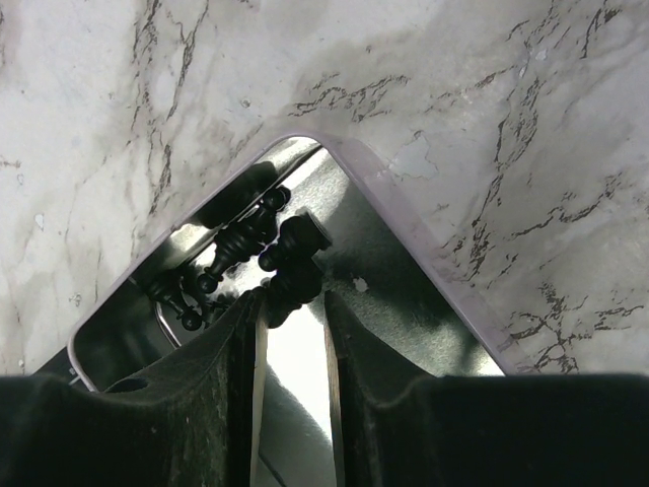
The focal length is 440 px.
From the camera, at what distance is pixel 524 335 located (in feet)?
0.493

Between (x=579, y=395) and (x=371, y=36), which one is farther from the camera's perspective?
(x=371, y=36)

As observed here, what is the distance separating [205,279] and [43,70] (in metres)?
0.117

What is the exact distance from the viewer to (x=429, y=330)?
0.157m

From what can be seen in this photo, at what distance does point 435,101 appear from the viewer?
5.70 inches

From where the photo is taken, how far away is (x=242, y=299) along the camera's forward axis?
0.133m

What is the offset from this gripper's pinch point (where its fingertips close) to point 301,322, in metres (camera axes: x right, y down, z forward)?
(0.001, 0.011, 0.021)

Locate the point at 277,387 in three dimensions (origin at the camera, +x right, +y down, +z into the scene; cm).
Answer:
(-1.9, 5.9, 17.8)

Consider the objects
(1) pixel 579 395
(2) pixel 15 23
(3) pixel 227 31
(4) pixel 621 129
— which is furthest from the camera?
(2) pixel 15 23

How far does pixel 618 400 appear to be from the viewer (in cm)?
3.3

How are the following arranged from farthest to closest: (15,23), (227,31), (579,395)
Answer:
(15,23) → (227,31) → (579,395)

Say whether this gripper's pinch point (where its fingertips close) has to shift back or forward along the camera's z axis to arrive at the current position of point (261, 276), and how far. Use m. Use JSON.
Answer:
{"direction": "forward", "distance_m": 0.022}

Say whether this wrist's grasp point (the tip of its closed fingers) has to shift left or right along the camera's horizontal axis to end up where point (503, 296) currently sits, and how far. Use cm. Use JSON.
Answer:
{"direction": "right", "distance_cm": 7.1}

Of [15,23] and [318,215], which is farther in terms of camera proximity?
[15,23]

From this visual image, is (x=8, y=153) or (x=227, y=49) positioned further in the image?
(x=8, y=153)

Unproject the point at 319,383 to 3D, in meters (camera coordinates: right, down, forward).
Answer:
(-0.002, 0.055, 0.173)

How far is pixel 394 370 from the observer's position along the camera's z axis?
81 mm

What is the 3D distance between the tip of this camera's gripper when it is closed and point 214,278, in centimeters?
4.2

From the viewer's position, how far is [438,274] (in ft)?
0.491

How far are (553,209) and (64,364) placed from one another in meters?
0.206

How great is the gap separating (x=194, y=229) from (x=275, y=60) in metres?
0.067

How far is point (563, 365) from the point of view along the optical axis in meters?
0.149

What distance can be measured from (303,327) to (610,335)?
104mm

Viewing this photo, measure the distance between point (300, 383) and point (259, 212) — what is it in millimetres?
70

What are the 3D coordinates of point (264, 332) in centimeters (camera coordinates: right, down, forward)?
(-1.9, 2.8, 13.7)

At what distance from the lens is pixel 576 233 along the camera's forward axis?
0.141 meters

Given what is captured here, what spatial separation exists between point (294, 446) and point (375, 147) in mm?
125
